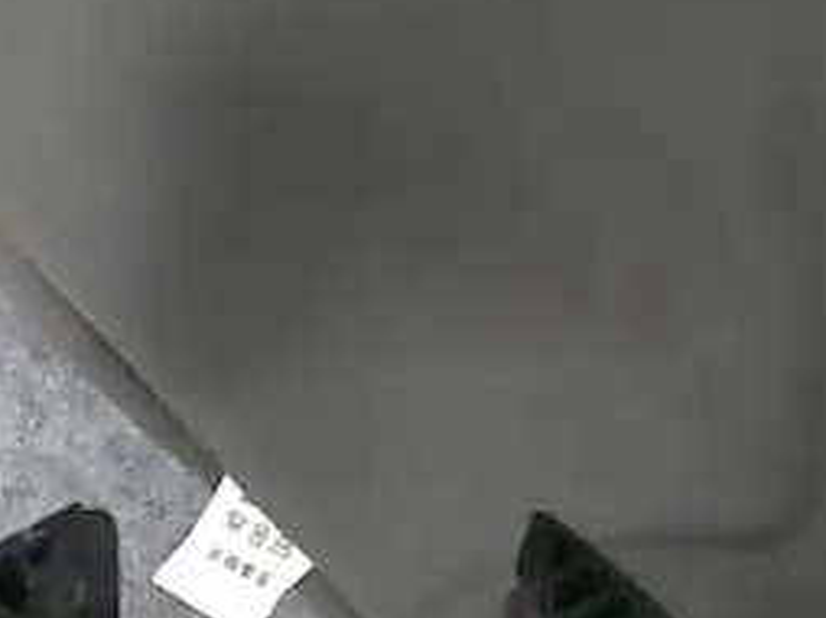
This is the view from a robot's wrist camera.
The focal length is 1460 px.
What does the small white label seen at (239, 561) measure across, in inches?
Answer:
0.5
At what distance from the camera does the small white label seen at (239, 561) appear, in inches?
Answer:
6.1
